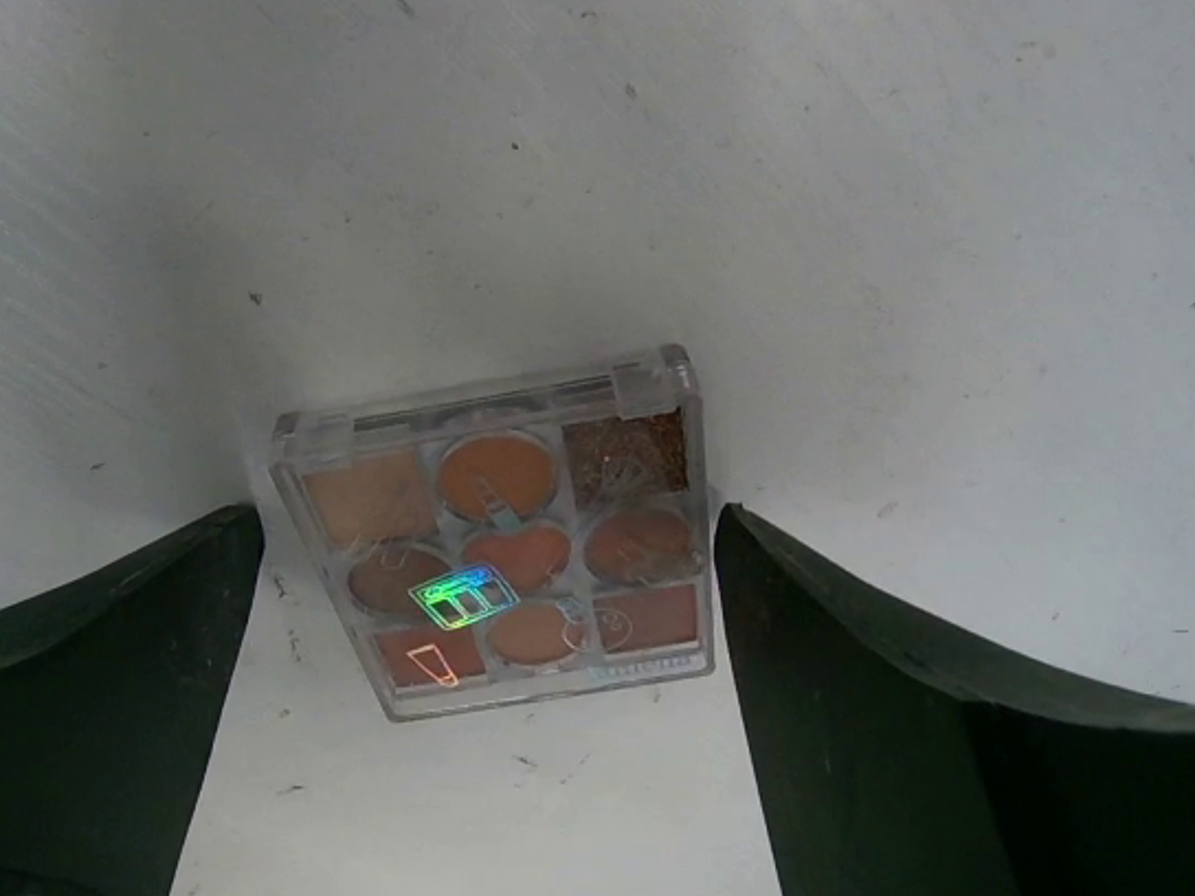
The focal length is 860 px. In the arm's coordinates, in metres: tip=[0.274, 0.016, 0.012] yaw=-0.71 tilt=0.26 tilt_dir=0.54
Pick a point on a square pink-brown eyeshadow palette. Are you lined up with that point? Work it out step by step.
Square pink-brown eyeshadow palette: pixel (499, 539)
Spot straight below the gripper: (484, 521)
Offset right in the image ≈ 0.002 m
Offset up in the image ≈ -0.002 m
Image right, in the arm's axes = (cos(yaw), sin(yaw)) = (cos(-0.71), sin(-0.71)) = (0.758, -0.652)
Image up, in the arm's axes = (-sin(yaw), cos(yaw)) = (0.652, 0.758)
Move = offset right × image right + offset up × image up = 0.002 × (0.758, -0.652) + (-0.002) × (0.652, 0.758) = (0.000, -0.003) m
Target = tip + move = (0.274, 0.016) + (0.000, -0.003) = (0.274, 0.013) m
Distance to move = √(0.000² + (-0.003)²) = 0.003 m
Lined up (within 0.02 m)? 0.003 < 0.02, so yes
